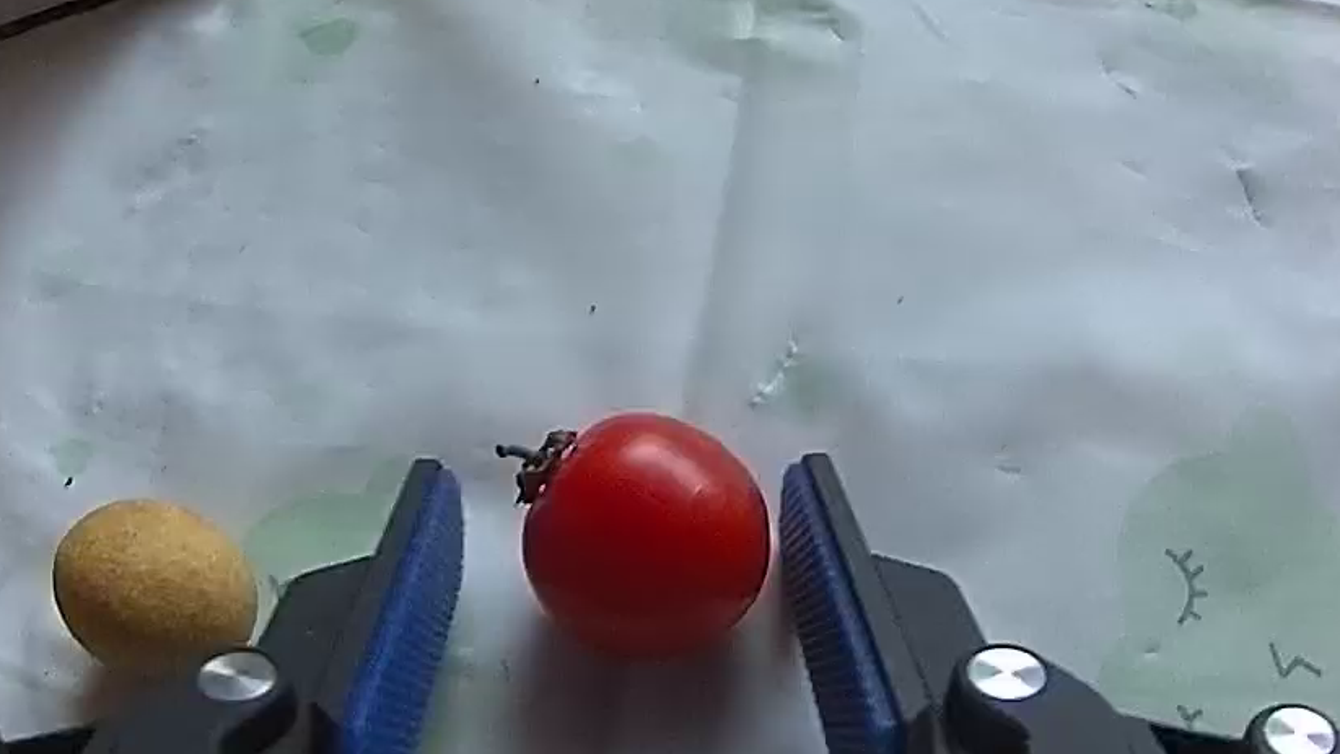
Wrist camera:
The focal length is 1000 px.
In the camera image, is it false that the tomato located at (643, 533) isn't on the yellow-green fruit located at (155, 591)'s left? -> no
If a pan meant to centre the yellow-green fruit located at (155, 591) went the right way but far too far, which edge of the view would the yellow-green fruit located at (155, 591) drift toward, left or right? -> right
